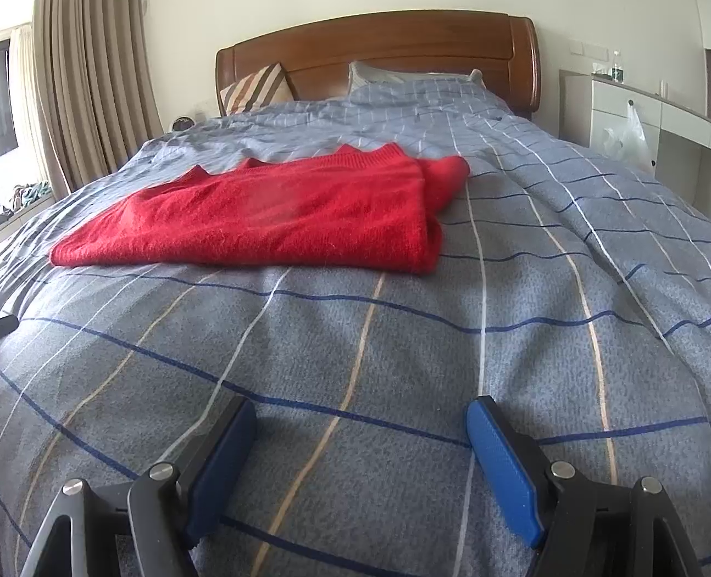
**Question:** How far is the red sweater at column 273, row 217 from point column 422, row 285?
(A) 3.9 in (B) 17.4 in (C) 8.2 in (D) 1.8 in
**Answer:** A

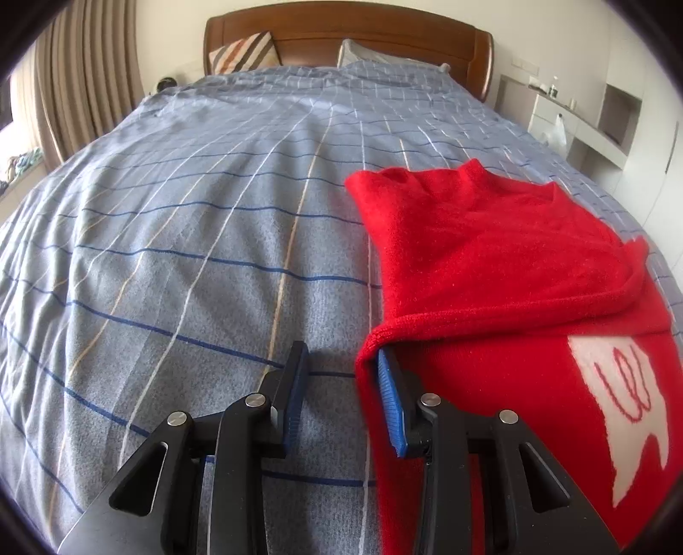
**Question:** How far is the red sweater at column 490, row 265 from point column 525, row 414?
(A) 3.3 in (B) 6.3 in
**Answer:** A

